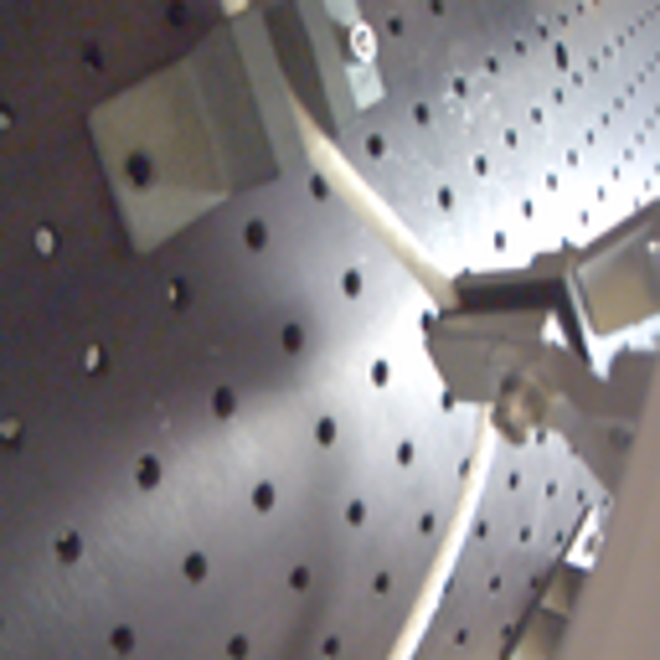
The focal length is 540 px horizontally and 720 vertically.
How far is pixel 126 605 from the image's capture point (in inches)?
4.89

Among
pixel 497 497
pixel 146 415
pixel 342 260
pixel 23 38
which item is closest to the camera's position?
pixel 23 38

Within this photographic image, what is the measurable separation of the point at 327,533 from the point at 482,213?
10.5 cm

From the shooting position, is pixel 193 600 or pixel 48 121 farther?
pixel 193 600

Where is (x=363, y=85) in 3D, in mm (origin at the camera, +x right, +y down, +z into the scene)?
(9, -57, 157)

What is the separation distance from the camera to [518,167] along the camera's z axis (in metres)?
0.211

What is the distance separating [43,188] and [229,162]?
0.144 feet

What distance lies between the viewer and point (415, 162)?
0.176m

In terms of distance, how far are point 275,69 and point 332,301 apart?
0.061 metres

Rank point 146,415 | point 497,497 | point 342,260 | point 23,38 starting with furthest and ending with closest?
point 497,497
point 342,260
point 146,415
point 23,38

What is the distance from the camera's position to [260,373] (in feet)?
0.478

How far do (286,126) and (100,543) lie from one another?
0.086 m

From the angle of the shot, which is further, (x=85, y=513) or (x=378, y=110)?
(x=378, y=110)

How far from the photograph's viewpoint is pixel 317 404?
15.7 centimetres

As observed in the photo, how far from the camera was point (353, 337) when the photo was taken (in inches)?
6.43

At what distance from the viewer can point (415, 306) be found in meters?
0.178

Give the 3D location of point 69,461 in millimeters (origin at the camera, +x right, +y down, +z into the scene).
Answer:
(-63, 23, 116)

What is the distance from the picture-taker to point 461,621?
20.5 cm

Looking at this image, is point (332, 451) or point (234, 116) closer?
point (234, 116)

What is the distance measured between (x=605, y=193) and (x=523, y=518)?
13.7 cm

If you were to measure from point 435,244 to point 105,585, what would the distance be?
5.14 inches

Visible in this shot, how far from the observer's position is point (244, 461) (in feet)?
0.471

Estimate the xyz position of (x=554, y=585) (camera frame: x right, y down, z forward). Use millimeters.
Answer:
(109, 94, 243)
